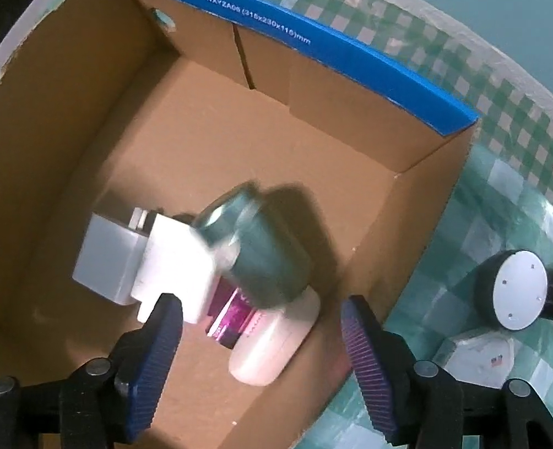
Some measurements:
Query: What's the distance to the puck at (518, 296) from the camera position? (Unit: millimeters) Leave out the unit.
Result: 196
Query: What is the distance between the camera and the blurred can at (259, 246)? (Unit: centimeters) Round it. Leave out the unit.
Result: 17
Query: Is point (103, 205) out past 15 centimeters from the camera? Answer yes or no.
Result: yes
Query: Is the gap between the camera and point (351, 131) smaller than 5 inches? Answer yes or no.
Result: no
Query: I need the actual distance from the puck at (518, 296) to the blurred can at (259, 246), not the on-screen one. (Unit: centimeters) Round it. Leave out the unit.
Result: 19
